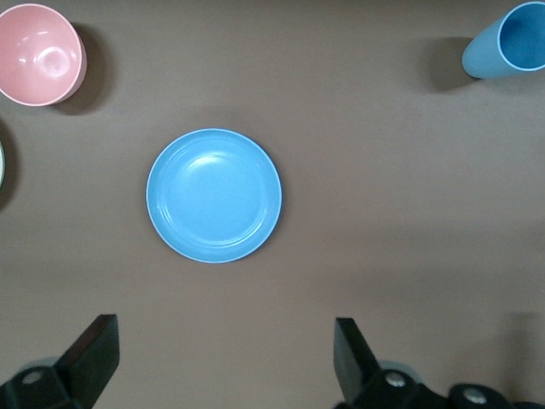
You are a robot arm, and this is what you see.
<question>Does the blue plate located at (215, 195) measure wider than 0.16 m across?</question>
<answer>Yes.</answer>
<question>depth of the blue plate located at (215, 195)
Answer in metres.</question>
<answer>0.557 m.</answer>
